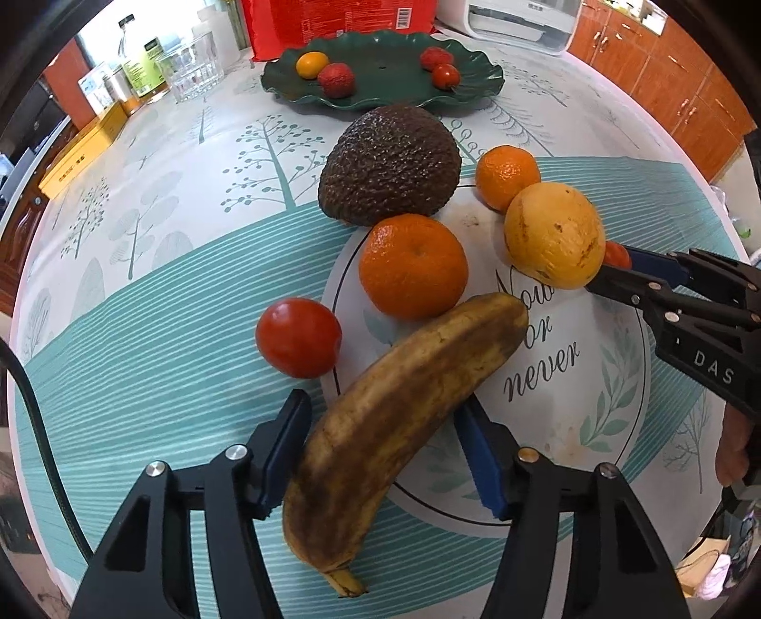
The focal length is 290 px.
The bumpy red fruit seen at (336,78) lies at roughly 174 millimeters from the camera.
In reality, the small orange seen at (413,263) is 43 millimeters wide.
Between the avocado and the green plate, the one lying at greater depth is the green plate.
